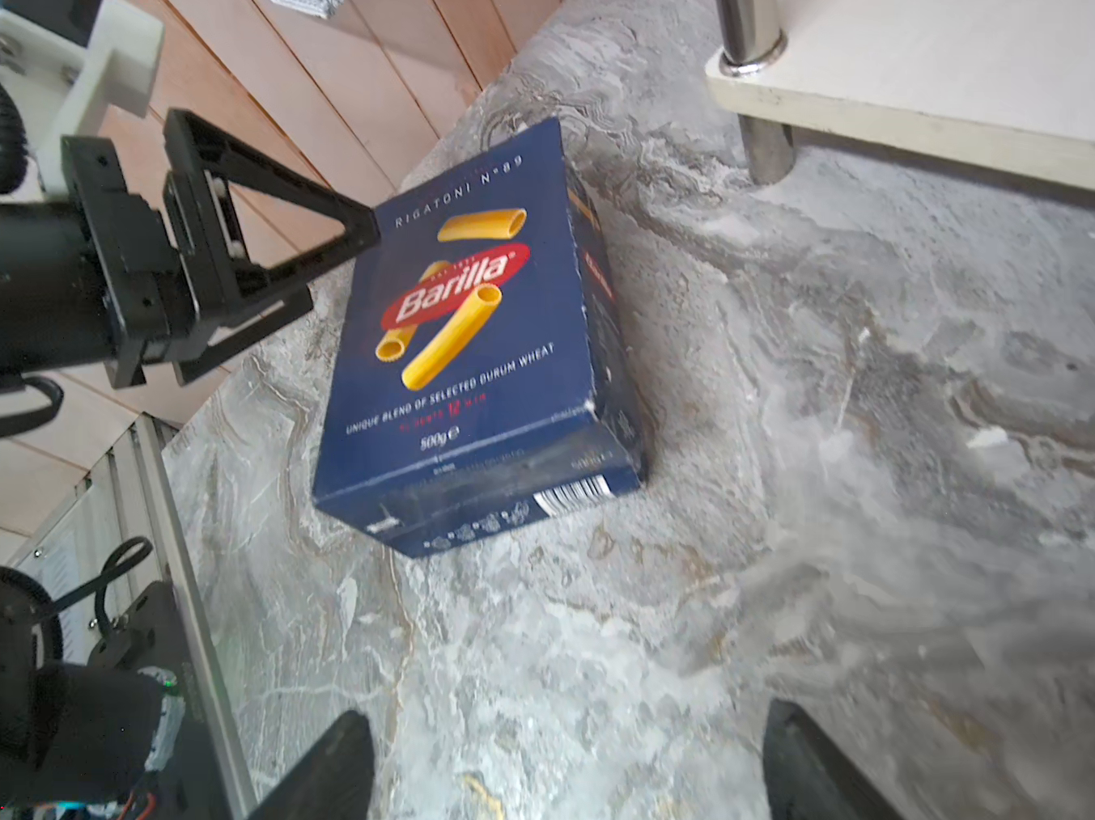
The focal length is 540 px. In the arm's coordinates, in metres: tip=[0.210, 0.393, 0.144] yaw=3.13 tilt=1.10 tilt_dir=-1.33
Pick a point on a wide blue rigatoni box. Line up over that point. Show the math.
Wide blue rigatoni box: pixel (485, 374)
Spot straight below the gripper: (718, 768)
Offset right in the picture ≈ -0.061 m
Offset up in the picture ≈ 0.135 m
Picture right, in the arm's axes = (cos(yaw), sin(yaw)) = (cos(3.13), sin(3.13)) = (-1.000, 0.012)
Picture up, in the arm's axes = (-sin(yaw), cos(yaw)) = (-0.012, -1.000)
Move = offset right · picture right + offset up · picture up = -0.061 · (-1.000, 0.012) + 0.135 · (-0.012, -1.000) = (0.059, -0.136) m
Goal = tip + move = (0.210, 0.393) + (0.059, -0.136) = (0.269, 0.257) m
Length of the move = √(0.059² + (-0.136)²) = 0.148 m
Lined up already (within 0.02 m)? 0.148 ≥ 0.02, so no
